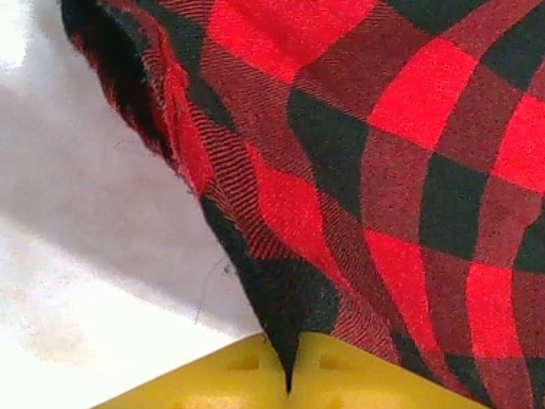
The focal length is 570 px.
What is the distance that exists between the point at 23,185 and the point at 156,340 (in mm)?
69

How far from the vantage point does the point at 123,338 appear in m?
0.185

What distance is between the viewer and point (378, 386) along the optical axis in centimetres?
7.4

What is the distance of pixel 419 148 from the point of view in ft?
0.690

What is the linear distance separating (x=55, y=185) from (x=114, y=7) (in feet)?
0.186

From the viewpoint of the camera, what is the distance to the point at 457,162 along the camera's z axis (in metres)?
0.222

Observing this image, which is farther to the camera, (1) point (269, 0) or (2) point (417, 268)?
(2) point (417, 268)

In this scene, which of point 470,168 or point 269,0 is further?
point 470,168

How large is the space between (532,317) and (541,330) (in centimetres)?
1.2

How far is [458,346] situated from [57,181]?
0.584ft

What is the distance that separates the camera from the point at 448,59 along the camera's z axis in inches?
7.90

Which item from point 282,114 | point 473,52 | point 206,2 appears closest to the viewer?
point 206,2

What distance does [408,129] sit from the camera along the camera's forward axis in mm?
205

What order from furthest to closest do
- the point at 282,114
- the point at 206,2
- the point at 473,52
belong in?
the point at 473,52
the point at 282,114
the point at 206,2

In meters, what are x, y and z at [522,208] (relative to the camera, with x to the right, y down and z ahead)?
(0.111, 0.002, 0.251)

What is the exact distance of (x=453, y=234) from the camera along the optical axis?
0.233 meters

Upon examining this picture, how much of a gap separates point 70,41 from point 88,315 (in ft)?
0.274

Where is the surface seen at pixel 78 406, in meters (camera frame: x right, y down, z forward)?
(-0.061, 0.063, 0.185)

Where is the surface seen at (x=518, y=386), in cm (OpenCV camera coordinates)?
(11.7, 8.6, 27.4)

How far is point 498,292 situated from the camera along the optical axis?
0.842 feet

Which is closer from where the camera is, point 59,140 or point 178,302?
point 59,140

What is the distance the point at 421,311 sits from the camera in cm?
23.1

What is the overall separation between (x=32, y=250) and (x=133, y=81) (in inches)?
2.26
